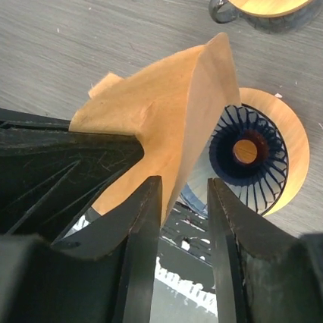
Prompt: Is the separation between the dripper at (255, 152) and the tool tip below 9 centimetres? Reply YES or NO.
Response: NO

